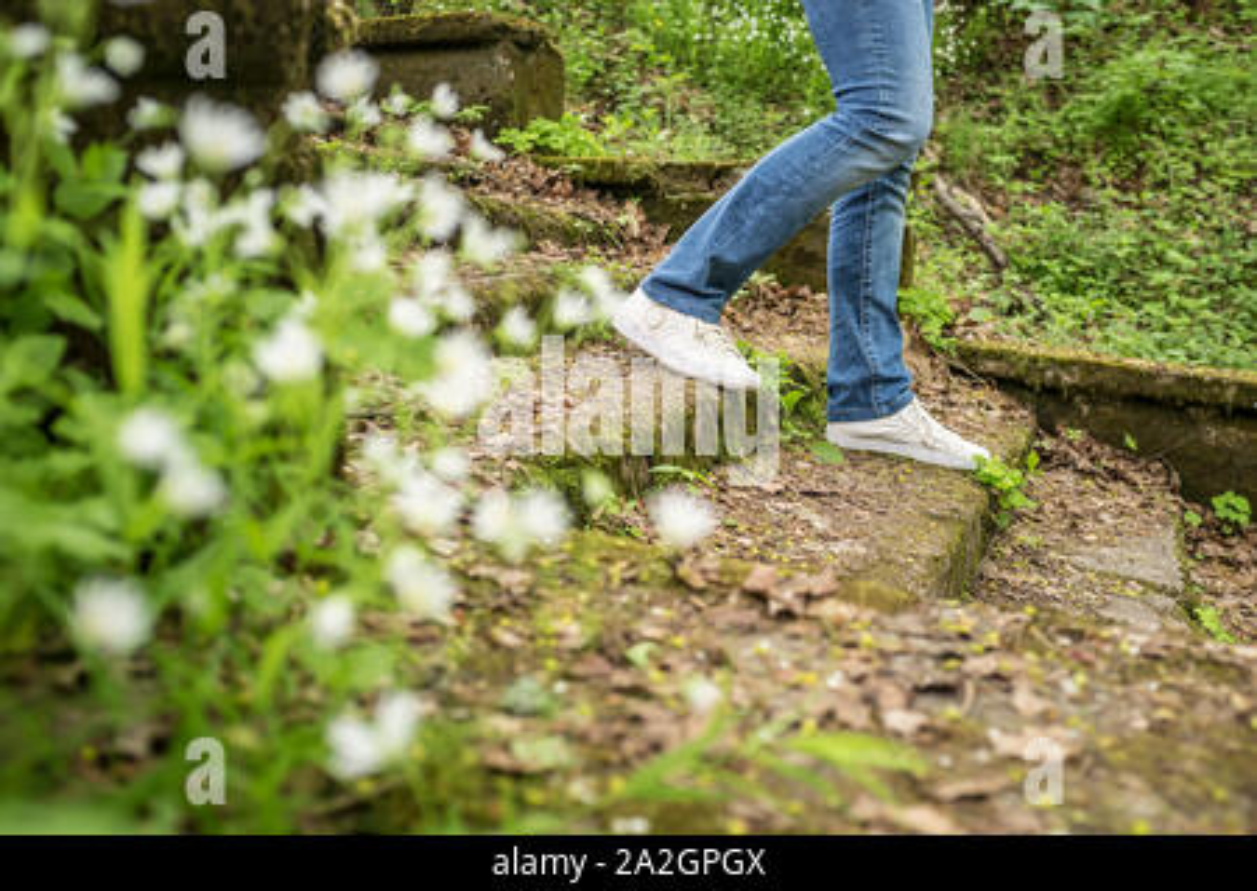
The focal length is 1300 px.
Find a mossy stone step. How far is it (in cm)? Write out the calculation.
Location: (696, 196)
Endpoints: (537, 157), (912, 280)
Apparent span = sqrt((912 - 537)^2 + (280 - 157)^2) = 395 px
Physical span: about 75.7 cm
Depth = focal length * physical span / apparent span = 1300 * 75.7 / 395 = 249.1 cm
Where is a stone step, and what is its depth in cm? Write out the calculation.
Location: (803, 487)
Endpoints: (473, 286), (987, 526)
Apparent span = sqrt((987 - 473)^2 + (526 - 286)^2) = 567 px
Physical span: about 77.1 cm
Depth = focal length * physical span / apparent span = 1300 * 77.1 / 567 = 176.8 cm
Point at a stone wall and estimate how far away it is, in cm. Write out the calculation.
Location: (473, 62)
Endpoints: (358, 34), (562, 85)
Apparent span = sqrt((562 - 358)^2 + (85 - 34)^2) = 210 px
Physical span: about 44.0 cm
Depth = focal length * physical span / apparent span = 1300 * 44.0 / 210 = 272.4 cm
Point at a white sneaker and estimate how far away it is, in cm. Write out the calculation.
Location: (909, 439)
Endpoints: (828, 428), (990, 453)
Apparent span = sqrt((990 - 828)^2 + (453 - 428)^2) = 164 px
Physical span: about 24.3 cm
Depth = focal length * physical span / apparent span = 1300 * 24.3 / 164 = 192.6 cm
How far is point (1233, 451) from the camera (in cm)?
231.2
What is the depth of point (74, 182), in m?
1.051
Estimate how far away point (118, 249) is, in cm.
101.7
